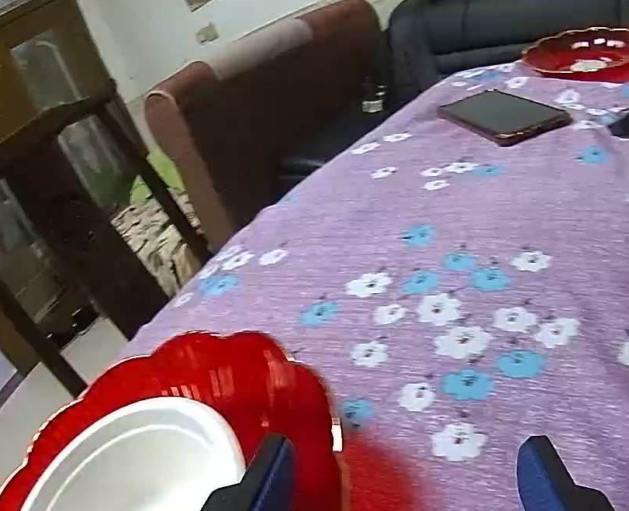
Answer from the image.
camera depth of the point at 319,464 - 13 cm.
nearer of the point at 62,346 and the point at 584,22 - The point at 584,22.
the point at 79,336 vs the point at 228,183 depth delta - 122 cm.
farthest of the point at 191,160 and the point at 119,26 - The point at 119,26.
